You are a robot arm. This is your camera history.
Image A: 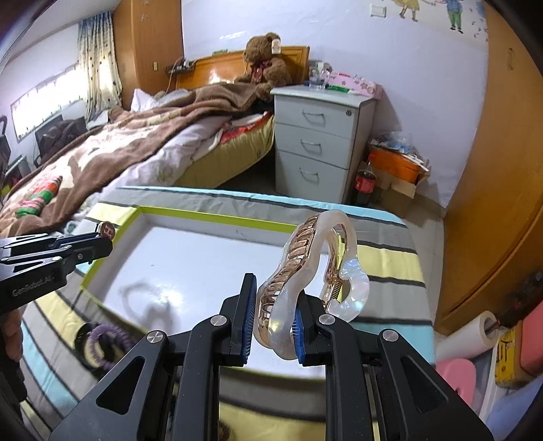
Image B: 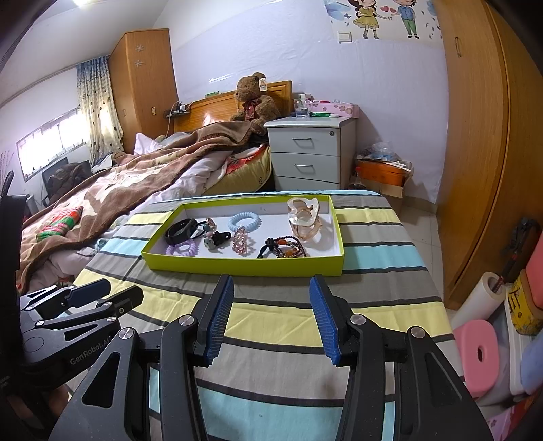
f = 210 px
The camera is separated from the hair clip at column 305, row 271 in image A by 0.10 m.
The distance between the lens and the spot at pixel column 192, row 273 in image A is 0.22 m.
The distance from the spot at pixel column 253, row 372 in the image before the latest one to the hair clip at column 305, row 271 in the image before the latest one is 0.12 m.
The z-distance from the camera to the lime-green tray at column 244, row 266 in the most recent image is 0.24 m.
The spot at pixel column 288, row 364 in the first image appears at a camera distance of 0.15 m.
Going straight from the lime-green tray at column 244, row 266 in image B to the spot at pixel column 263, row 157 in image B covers 0.97 m.
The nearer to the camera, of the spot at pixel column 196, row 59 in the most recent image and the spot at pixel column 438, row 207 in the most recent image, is the spot at pixel column 438, row 207 in the most recent image.
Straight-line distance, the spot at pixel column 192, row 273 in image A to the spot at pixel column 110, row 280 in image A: 0.12 m.
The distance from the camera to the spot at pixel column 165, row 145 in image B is 1.42 m.
